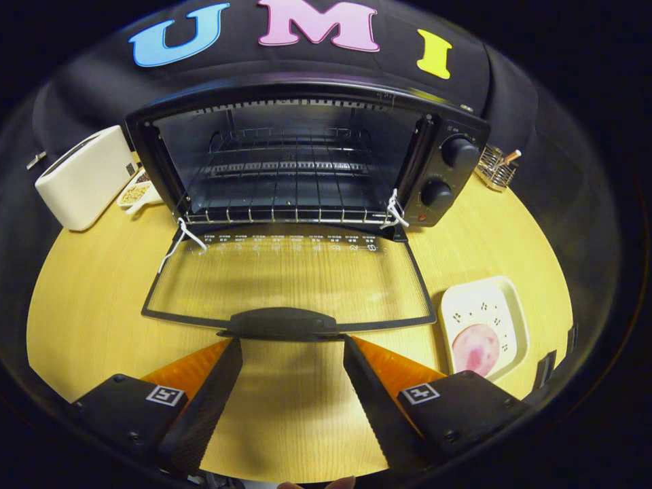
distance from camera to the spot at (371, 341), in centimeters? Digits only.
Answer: 19.4
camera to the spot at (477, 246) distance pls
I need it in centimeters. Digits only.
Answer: 28.8
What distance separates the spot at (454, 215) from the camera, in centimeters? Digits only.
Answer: 32.9
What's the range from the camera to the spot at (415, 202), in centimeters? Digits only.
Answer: 23.5
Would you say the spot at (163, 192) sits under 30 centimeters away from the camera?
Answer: Yes
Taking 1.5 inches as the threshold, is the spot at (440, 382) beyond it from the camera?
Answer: Yes
